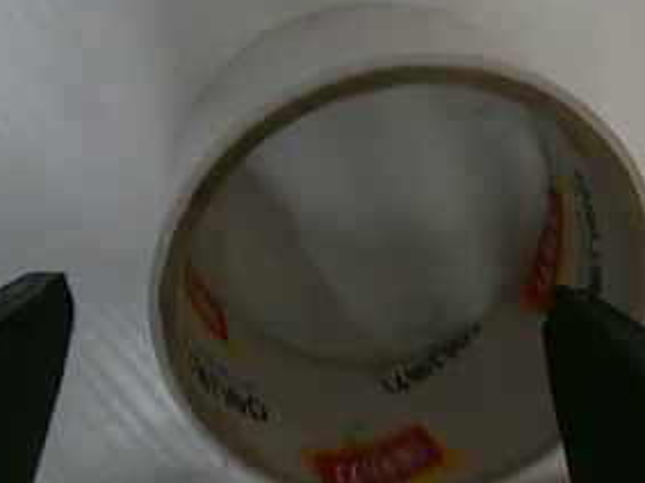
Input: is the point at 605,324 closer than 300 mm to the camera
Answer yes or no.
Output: Yes
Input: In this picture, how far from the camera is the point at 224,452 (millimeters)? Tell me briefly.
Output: 151 mm from the camera.
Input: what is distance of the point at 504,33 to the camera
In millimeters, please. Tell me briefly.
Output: 178 mm or so.
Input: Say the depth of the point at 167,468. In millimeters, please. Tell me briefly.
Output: Somewhere near 213 mm.
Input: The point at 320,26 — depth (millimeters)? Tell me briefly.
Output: About 163 mm from the camera.
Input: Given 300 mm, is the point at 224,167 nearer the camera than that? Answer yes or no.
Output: Yes
